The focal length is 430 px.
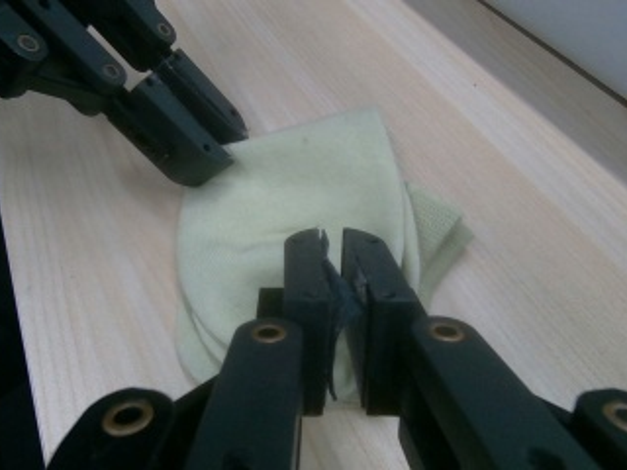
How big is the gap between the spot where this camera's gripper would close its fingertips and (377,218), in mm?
26

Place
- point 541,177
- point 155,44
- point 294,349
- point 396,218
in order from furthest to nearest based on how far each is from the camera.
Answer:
point 541,177, point 155,44, point 396,218, point 294,349

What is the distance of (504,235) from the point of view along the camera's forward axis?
0.515 feet

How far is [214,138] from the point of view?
0.161m

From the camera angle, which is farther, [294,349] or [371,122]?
[371,122]

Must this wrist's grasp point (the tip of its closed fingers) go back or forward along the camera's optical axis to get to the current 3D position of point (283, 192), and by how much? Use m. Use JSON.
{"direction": "forward", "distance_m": 0.038}

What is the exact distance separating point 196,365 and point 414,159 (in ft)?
0.374

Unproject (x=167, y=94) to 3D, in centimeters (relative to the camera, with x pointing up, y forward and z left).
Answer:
(4.7, 14.1, 4.9)

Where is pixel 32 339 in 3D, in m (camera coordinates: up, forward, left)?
(-0.036, 0.140, 0.097)

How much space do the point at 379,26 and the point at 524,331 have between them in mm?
162

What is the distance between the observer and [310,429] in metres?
0.125

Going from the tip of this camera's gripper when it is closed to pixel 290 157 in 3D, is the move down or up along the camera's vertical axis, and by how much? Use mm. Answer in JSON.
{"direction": "up", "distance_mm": 35}

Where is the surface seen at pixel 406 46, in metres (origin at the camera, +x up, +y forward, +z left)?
(0.092, 0.210, -0.045)

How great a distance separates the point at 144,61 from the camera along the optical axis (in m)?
0.153

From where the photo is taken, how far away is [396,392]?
7.2 cm

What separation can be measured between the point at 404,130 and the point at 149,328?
0.420ft

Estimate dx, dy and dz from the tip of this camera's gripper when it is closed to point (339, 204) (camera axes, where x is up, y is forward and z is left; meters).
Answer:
(0.016, 0.027, -0.006)

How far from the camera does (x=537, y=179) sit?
16.9cm

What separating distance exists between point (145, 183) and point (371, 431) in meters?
0.126

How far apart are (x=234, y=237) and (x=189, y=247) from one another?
0.060ft

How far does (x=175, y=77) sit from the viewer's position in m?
0.150

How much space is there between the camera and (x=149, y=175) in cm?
17.5

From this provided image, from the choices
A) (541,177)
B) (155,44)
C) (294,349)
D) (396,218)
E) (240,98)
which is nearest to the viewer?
(294,349)

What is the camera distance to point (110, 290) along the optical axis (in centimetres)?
14.9

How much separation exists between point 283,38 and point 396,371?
192 millimetres

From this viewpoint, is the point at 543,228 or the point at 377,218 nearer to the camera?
the point at 377,218

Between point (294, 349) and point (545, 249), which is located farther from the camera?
point (545, 249)
